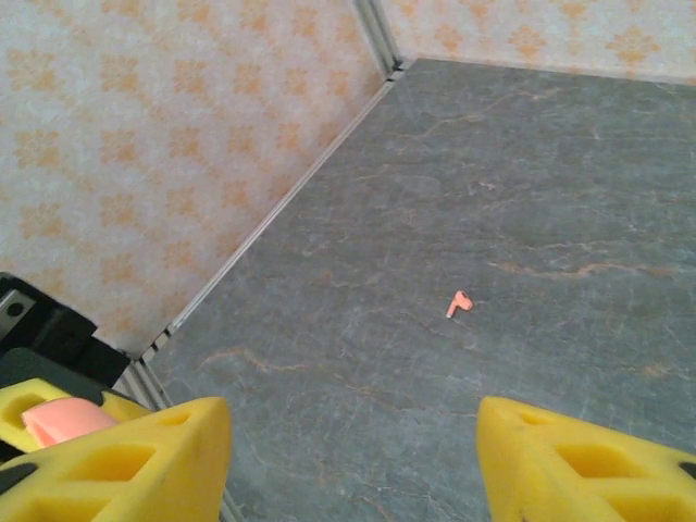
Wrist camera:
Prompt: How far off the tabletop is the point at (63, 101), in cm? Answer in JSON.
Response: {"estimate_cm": 30.1}

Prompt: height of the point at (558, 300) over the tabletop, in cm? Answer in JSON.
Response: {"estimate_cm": 0.0}

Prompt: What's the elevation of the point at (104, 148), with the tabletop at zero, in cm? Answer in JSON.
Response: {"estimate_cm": 23.0}

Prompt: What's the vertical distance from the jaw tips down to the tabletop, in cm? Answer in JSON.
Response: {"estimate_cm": 34.3}

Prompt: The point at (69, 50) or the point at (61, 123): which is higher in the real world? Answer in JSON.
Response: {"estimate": "point at (69, 50)"}

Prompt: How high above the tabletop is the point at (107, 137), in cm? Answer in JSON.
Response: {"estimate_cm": 23.7}

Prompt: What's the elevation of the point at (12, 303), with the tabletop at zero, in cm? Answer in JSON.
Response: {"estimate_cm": 35.6}

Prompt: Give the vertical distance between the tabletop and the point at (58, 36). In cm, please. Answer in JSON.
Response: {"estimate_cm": 35.1}

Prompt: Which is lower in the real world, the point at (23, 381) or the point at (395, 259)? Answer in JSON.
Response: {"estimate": "point at (395, 259)"}

